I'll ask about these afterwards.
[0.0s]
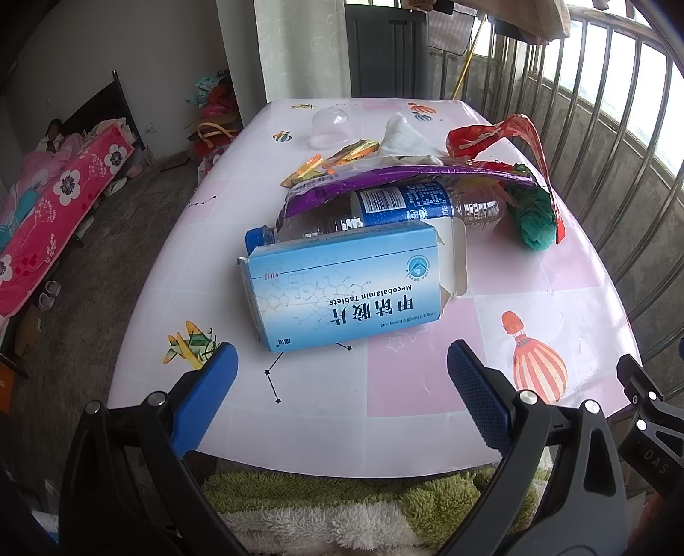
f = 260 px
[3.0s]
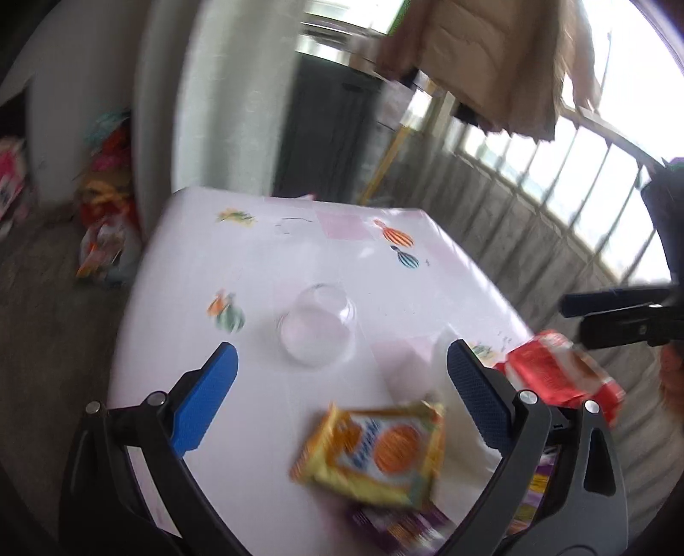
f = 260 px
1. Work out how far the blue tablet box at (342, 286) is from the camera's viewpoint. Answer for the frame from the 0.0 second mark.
0.170m
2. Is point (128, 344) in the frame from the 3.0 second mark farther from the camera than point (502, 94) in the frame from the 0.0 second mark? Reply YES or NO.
NO
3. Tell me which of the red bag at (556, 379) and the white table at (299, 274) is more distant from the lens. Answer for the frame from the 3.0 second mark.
the white table
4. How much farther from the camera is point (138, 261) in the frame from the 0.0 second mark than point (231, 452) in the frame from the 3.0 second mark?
0.817m
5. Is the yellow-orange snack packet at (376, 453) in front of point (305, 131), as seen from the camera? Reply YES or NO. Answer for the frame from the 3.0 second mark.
YES
